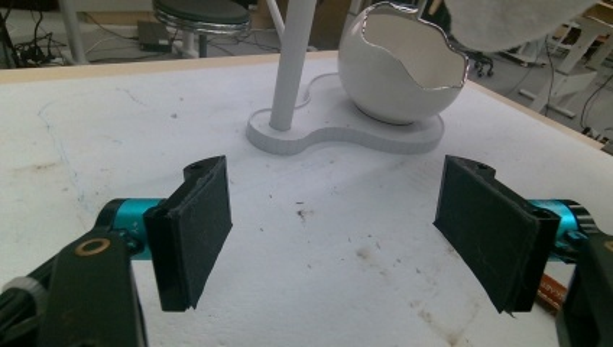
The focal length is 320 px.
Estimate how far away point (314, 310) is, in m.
0.173
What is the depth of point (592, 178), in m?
0.385
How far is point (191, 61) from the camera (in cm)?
39.4
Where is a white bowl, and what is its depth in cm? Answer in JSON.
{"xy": [402, 70], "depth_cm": 28.3}
